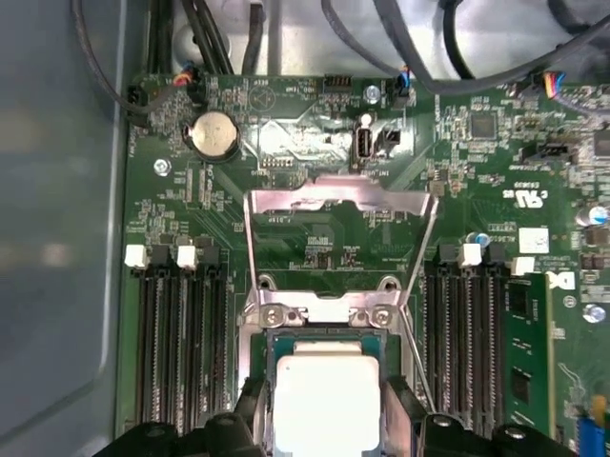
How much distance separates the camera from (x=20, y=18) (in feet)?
0.347

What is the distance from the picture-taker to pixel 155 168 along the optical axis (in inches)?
6.63

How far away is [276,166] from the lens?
17.1 centimetres

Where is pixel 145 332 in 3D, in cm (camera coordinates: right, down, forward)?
(-6.7, 4.3, 16.1)

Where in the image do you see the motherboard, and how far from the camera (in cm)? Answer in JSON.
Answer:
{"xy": [314, 248], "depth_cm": 16.8}

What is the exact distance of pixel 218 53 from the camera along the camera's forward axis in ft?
0.606

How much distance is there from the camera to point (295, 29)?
190 millimetres

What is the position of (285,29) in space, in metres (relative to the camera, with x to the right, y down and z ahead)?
(-0.009, -0.102, 0.190)

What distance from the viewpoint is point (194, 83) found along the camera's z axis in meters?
0.157

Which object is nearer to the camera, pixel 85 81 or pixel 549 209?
pixel 85 81

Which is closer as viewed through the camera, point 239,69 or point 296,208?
point 296,208

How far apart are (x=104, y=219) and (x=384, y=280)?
0.121 metres

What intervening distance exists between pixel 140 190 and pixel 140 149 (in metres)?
0.019

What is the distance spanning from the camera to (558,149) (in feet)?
0.546

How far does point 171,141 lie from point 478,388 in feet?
0.571

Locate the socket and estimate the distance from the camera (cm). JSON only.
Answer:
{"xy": [319, 313], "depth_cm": 16.0}

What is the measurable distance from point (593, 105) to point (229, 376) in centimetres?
20.8

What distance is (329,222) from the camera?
0.169 metres
